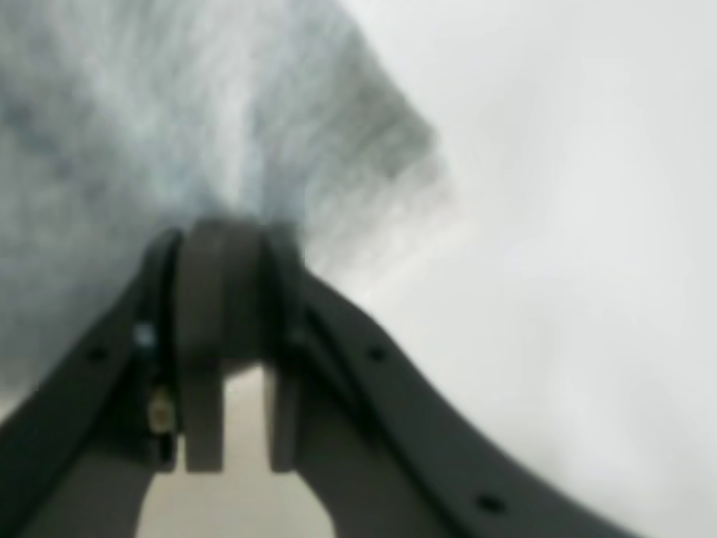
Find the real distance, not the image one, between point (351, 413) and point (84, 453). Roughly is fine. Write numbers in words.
Thirty-four millimetres
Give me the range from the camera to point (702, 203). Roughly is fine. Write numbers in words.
One hundred thirty-five millimetres
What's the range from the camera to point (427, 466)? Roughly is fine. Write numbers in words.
Sixty-four millimetres
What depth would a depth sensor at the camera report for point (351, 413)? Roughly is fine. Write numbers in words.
Seventy-six millimetres
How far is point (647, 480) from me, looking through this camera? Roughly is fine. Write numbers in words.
One hundred eighteen millimetres
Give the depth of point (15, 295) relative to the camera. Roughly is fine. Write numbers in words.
One hundred thirteen millimetres
